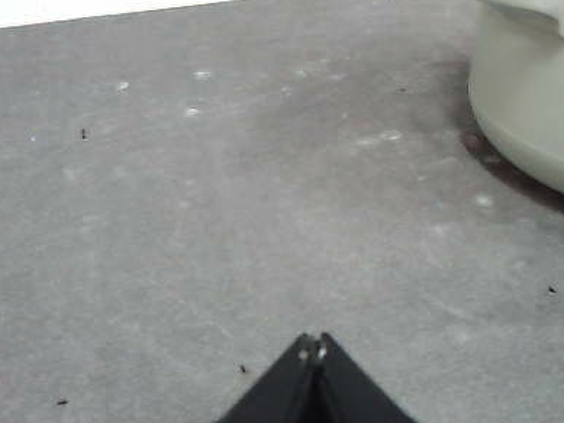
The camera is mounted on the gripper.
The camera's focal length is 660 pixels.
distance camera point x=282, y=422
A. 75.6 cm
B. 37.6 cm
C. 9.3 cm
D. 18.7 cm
C. 9.3 cm
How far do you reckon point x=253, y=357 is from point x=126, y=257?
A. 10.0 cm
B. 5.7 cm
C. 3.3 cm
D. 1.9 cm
A. 10.0 cm
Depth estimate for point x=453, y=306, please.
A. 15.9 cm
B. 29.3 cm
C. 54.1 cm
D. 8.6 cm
B. 29.3 cm
